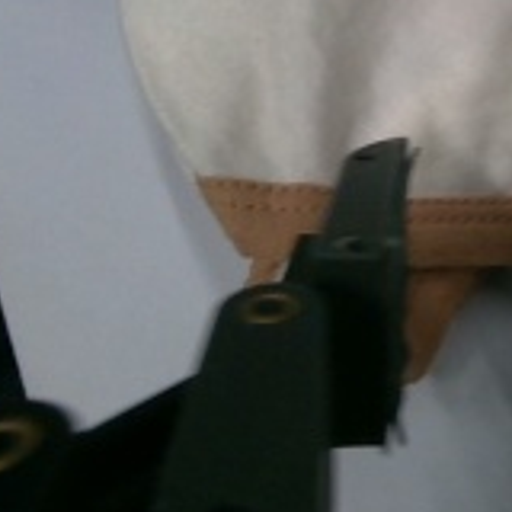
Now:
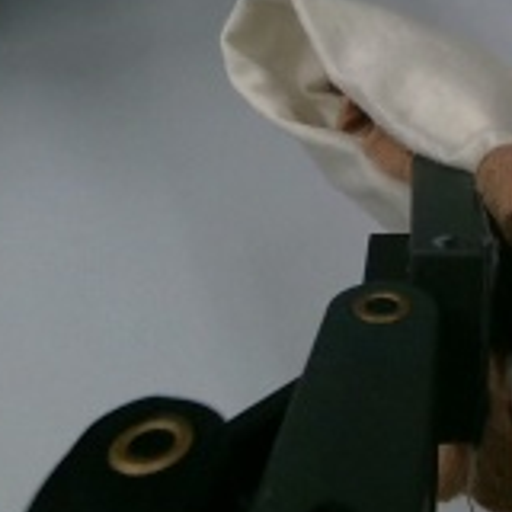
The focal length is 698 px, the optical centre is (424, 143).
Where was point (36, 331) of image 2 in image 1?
[61, 23]
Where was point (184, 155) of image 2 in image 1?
out of view
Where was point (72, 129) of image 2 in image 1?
out of view
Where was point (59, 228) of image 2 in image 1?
out of view
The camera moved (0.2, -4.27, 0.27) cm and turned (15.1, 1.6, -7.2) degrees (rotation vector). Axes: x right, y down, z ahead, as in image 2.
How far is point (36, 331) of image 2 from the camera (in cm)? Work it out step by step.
Same point in image 1: (61, 23)
Lens distortion: small
With the camera's turn undone = (61, 23) rotated by (-15.1, -1.6, 7.2) degrees = (49, 162)
Parallax in y = 162 - 331 = -169 px
Pixels from centre = 162 - 143 = 19 px
Depth = (focal length * move down - pixels from centre * move ahead) / parallax = (698 * (-4.27) - 19 * 0.27) / (-169) = (-2980.46 - 5.13) / (-169) = -2985.59 / (-169) = 17.7 cm
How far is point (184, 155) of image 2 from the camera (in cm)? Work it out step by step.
Same point in image 1: out of view, so can't triangulate
Depth by eye ≈ 20.5 cm
